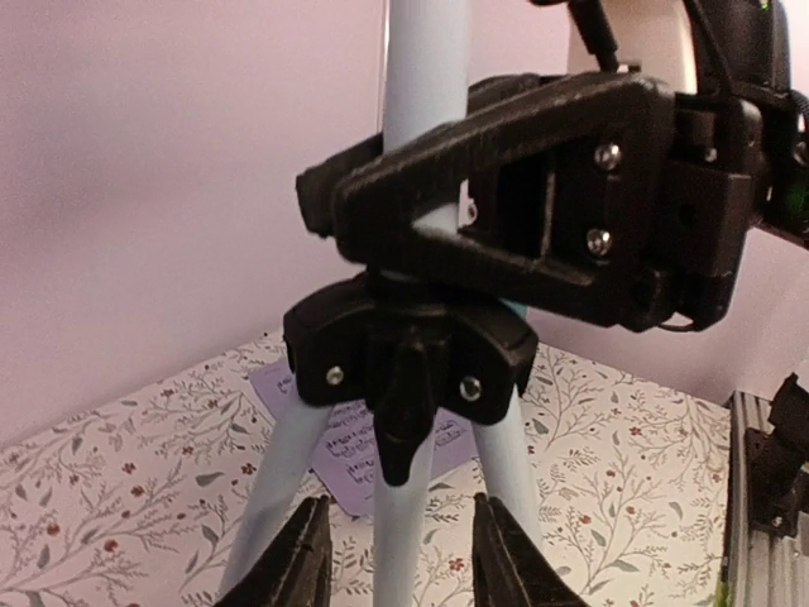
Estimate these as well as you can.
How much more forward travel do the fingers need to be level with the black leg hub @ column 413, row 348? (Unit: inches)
0.4in
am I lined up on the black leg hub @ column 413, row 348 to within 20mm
no
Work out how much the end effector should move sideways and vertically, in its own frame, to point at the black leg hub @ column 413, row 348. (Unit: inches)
0.1in to the right and 1.6in up
